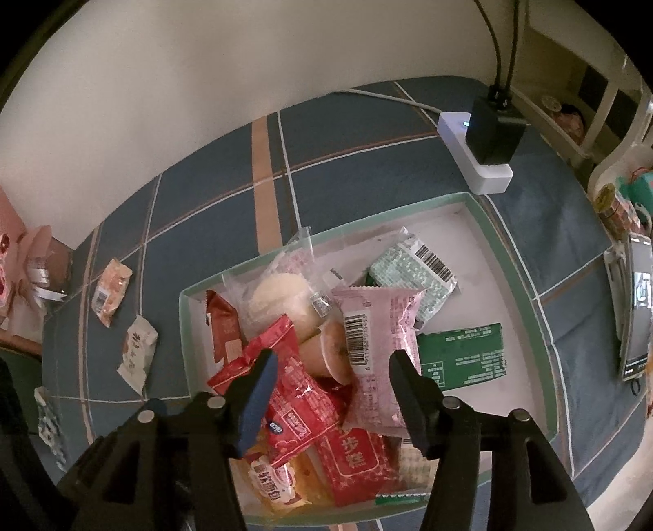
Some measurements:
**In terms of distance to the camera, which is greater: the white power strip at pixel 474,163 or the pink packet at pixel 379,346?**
white power strip

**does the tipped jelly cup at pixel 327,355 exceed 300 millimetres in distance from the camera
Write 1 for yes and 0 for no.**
0

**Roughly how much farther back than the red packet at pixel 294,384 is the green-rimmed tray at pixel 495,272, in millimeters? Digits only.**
43

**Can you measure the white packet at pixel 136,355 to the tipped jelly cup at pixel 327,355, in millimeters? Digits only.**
238

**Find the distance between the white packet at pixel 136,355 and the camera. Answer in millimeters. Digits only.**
223

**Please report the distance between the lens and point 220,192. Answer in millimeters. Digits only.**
289

